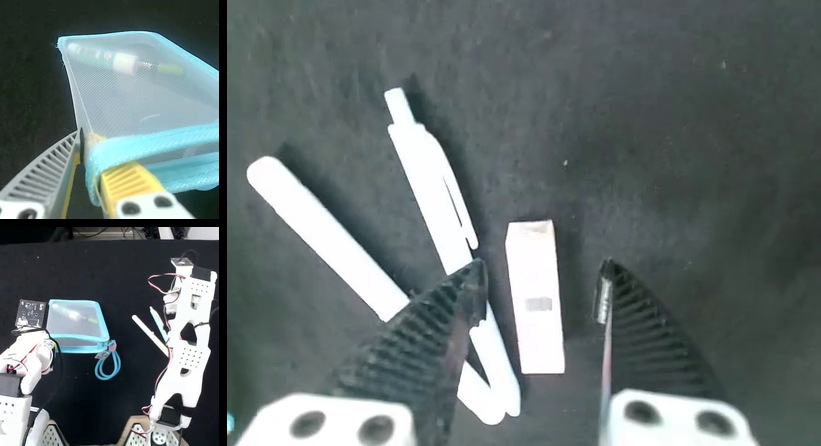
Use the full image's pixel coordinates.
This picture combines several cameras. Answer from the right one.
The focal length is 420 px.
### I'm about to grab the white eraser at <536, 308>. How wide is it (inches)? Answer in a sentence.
Side to side, the width of the white eraser at <536, 308> is about 0.6 in.

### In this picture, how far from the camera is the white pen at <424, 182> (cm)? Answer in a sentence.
The white pen at <424, 182> is at a depth of 14.2 cm.

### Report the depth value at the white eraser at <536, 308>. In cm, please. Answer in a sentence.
From the viewpoint of this photo, the white eraser at <536, 308> is 15.0 cm away.

